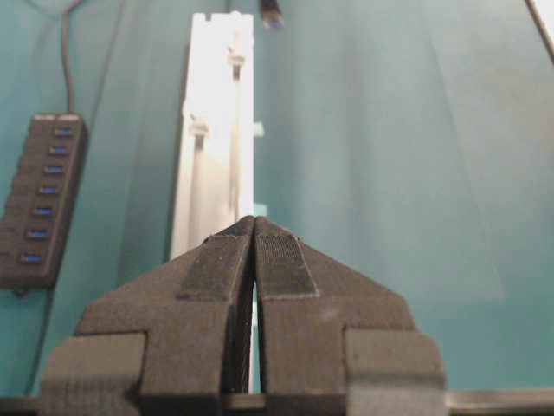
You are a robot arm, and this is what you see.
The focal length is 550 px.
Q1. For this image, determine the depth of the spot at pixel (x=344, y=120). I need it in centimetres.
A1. 52.0 centimetres

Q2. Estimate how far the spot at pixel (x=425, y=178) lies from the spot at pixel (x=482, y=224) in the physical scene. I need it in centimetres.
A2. 6.2 centimetres

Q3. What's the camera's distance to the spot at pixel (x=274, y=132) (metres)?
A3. 0.508 metres

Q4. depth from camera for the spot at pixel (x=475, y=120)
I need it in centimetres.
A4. 52.8 centimetres

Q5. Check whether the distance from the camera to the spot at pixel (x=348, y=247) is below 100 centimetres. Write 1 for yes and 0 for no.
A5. 1

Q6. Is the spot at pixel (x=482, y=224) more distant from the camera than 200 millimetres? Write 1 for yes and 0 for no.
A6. 1

